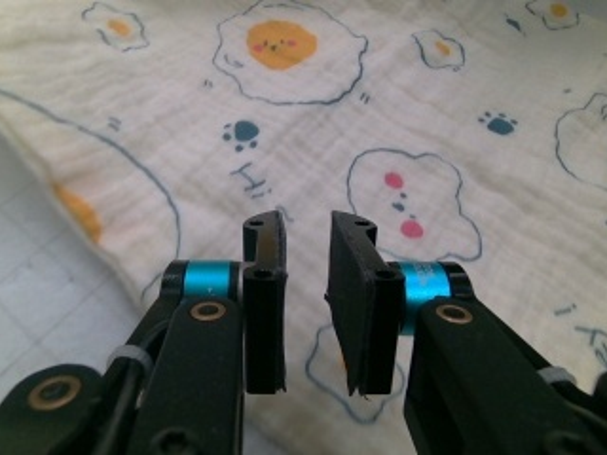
Input: Out of the cloth at (433,122) and pixel (558,361), which one is the farther away? Answer in JSON.
Output: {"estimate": "cloth at (433,122)"}
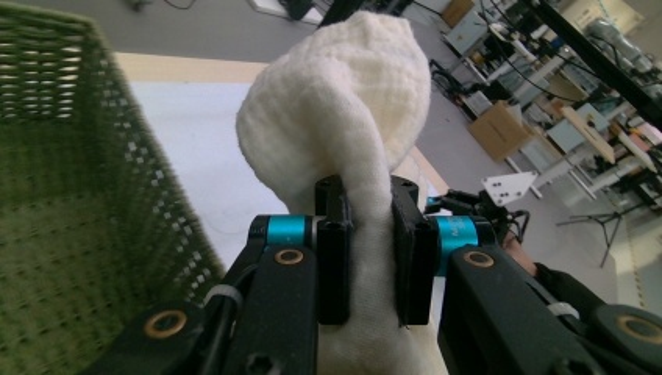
Input: Out of pixel (295,222) and pixel (459,160), which one is the farther away? Answer in JSON.
Output: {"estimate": "pixel (459,160)"}
